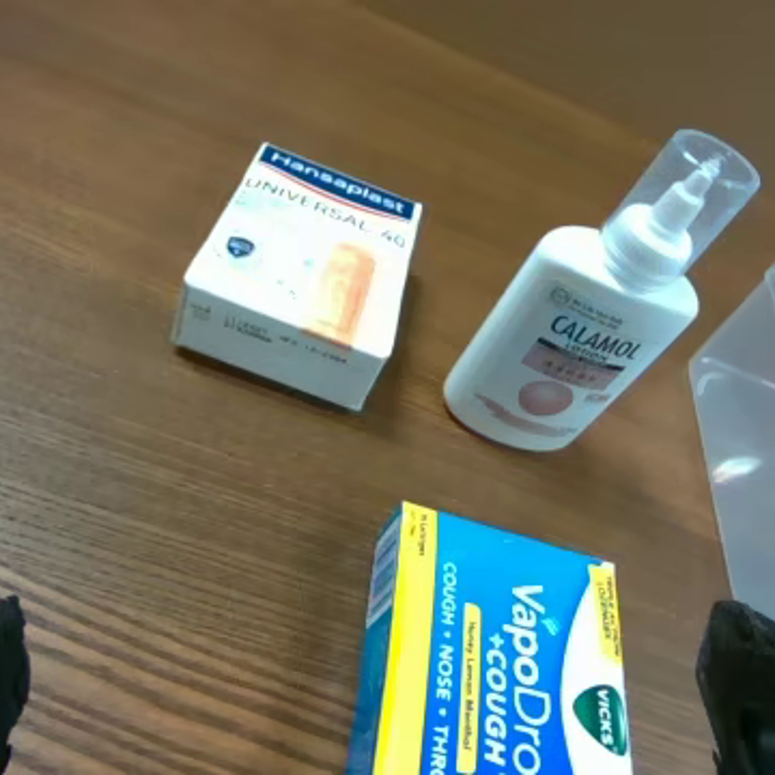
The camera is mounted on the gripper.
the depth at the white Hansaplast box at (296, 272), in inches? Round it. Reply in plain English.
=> From where the picture was taken, the white Hansaplast box at (296, 272) is about 11 inches away.
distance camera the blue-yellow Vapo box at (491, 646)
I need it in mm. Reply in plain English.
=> The blue-yellow Vapo box at (491, 646) is at a depth of 208 millimetres.
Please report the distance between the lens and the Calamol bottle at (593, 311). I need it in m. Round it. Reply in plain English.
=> In camera coordinates, the Calamol bottle at (593, 311) has a depth of 0.24 metres.
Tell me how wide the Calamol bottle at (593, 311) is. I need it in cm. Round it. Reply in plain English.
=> The physical width of the Calamol bottle at (593, 311) comes out to 6 centimetres.
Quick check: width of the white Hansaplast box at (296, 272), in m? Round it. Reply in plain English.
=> In reality, the white Hansaplast box at (296, 272) is 0.08 metres wide.
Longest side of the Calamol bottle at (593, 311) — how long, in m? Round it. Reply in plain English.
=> From one end to the other, the Calamol bottle at (593, 311) is roughly 0.14 metres.
